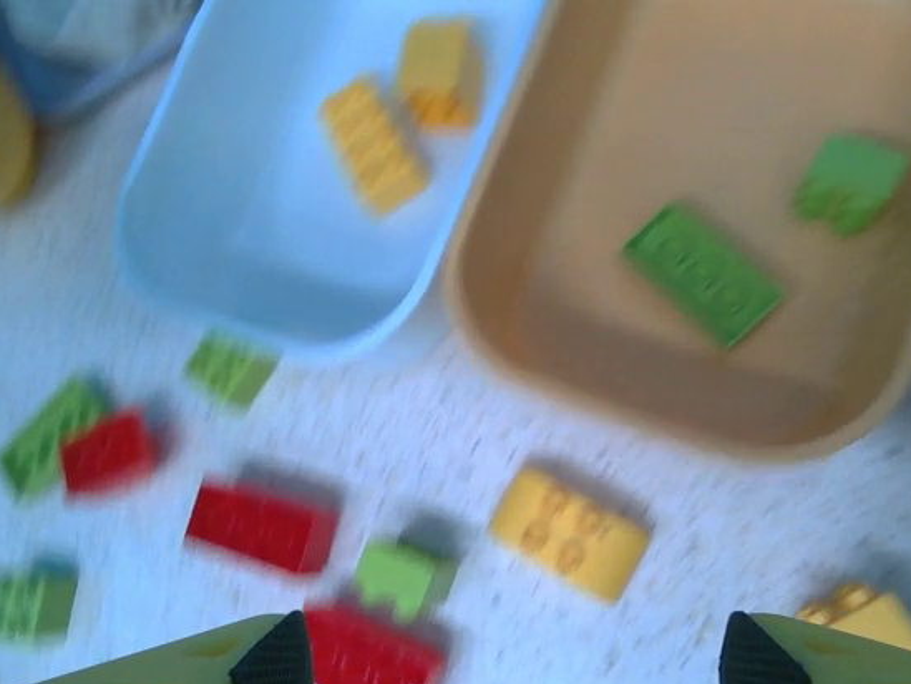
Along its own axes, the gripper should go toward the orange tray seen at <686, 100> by 8.1 centimeters to the right and 6.6 centimeters up.
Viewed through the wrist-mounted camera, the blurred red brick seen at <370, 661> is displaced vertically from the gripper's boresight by 14.0 centimeters down.
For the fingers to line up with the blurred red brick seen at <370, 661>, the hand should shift 5.7 centimeters to the left.
